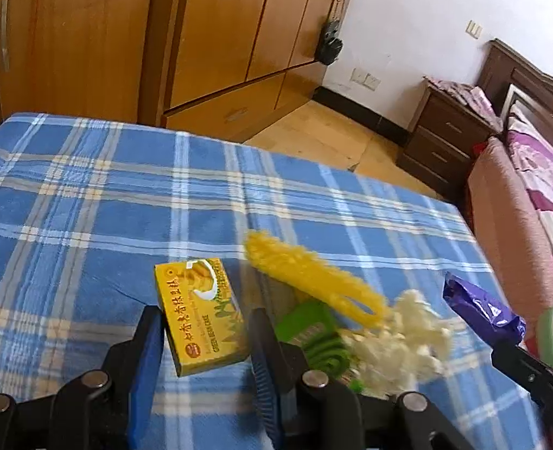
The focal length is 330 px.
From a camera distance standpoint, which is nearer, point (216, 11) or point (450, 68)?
point (216, 11)

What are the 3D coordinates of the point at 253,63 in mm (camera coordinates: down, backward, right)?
(-554, -1054, -59)

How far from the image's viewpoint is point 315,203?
30.6 centimetres

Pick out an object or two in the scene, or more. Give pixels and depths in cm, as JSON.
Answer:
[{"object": "yellow box", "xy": [202, 314], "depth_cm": 11.1}]

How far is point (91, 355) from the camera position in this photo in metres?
0.144

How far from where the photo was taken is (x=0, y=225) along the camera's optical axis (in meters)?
0.170

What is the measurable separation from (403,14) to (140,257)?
2147mm

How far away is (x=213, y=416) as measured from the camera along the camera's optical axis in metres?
0.146

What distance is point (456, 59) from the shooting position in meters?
1.661

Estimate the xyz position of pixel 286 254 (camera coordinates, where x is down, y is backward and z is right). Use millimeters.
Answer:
(15, -173, 5)

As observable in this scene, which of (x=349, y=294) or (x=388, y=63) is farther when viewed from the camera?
(x=388, y=63)

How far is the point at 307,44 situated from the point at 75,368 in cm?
163.5

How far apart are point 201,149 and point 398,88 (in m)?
2.010

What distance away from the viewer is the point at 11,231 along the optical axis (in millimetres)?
171

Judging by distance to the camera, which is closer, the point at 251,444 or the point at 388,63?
the point at 251,444

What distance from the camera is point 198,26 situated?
681 millimetres

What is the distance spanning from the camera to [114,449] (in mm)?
57

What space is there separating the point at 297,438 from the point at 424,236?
315 mm
